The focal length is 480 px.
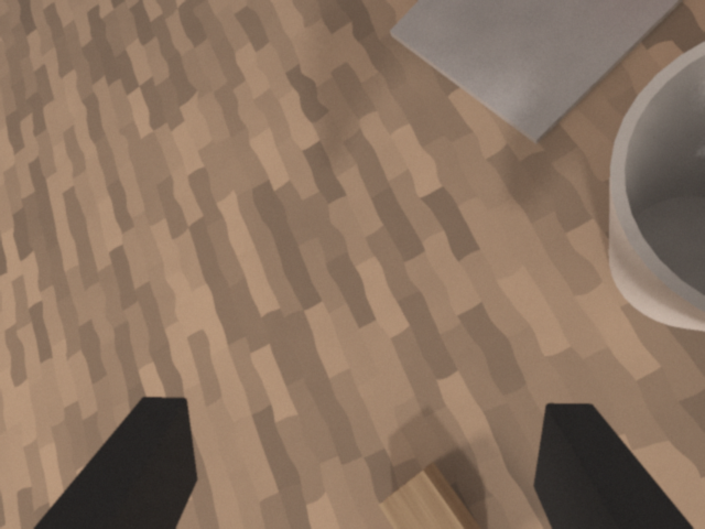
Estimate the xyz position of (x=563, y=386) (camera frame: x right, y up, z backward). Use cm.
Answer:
(8.0, -4.6, -18.0)

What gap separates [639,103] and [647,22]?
114 millimetres

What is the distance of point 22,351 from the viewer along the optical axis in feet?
0.92

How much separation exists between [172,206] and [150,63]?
0.334 ft

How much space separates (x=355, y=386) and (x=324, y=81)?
6.12 inches

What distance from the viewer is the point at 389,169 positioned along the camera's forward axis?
225 mm

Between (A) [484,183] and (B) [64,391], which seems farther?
(B) [64,391]

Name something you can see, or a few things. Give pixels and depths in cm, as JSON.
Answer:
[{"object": "block", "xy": [426, 504], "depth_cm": 16.9}, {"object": "tile", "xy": [528, 50], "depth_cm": 21.0}]

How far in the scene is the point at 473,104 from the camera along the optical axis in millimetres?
218

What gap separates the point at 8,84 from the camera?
1.127 ft

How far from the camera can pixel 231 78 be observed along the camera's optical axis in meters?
0.27

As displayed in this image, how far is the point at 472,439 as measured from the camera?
187 millimetres

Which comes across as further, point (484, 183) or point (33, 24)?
point (33, 24)

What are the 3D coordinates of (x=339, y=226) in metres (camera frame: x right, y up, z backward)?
(-0.006, 0.018, -0.227)

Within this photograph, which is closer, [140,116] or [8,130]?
[140,116]

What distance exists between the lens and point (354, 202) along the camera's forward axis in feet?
0.75

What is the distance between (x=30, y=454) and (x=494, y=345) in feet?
0.84

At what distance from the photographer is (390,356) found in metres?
0.20
